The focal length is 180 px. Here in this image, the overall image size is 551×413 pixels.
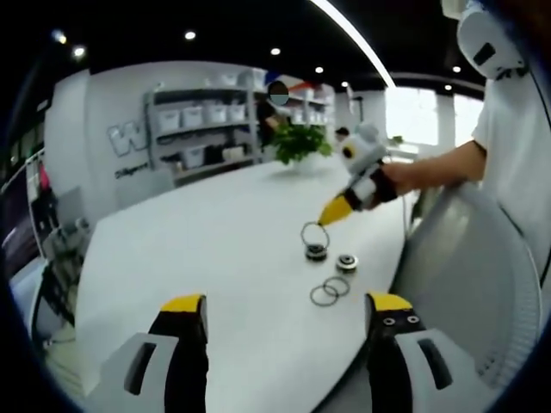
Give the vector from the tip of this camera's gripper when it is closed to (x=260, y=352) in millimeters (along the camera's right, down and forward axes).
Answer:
(-30, 120, 66)

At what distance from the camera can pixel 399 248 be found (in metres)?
0.341

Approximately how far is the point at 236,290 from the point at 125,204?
1.109 meters

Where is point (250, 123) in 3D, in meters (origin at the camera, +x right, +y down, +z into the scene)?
(-0.454, -1.273, 2.411)

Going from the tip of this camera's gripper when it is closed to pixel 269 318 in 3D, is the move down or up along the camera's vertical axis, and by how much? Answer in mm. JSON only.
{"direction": "down", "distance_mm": 97}

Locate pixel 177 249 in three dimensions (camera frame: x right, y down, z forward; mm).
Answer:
(-264, 98, 407)

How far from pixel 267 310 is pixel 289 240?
0.646 feet

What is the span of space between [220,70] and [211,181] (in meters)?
2.598

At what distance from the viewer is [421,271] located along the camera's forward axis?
24.5 centimetres

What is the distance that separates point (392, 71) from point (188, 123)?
4.720 m

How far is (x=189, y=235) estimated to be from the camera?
47.5 centimetres

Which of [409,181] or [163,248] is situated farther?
[163,248]

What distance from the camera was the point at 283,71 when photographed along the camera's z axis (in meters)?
3.199

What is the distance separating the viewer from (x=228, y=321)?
0.227 m

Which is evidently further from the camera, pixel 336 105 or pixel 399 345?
pixel 336 105

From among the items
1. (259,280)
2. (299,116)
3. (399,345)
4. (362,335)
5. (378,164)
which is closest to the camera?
(399,345)

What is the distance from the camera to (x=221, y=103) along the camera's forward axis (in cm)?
245.9

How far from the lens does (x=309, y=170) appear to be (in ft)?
3.321

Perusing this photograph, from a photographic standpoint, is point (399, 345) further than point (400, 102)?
No

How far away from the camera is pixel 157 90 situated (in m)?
1.361

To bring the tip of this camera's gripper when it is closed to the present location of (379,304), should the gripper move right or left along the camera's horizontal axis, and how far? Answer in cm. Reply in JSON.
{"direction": "right", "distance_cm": 5.3}

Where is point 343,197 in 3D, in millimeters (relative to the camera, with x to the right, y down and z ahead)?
(88, -20, 247)

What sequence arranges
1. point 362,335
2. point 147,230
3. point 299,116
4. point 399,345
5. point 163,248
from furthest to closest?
point 299,116
point 147,230
point 163,248
point 362,335
point 399,345

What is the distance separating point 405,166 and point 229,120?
2.472 metres

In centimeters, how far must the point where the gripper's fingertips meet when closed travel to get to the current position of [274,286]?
19.0

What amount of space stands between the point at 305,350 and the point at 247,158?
2733 millimetres

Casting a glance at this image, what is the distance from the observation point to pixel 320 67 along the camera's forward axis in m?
3.260
